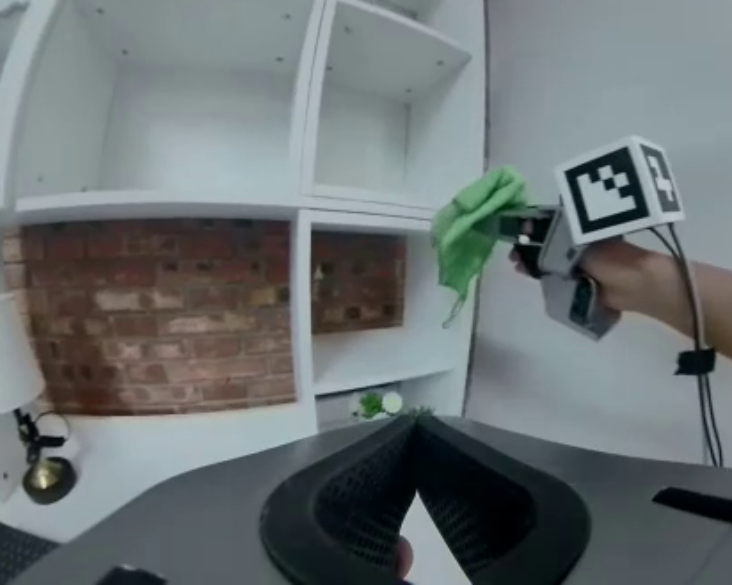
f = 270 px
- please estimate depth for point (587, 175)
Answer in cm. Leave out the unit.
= 14.4
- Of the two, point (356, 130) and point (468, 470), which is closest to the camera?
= point (468, 470)
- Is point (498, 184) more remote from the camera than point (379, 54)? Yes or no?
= No
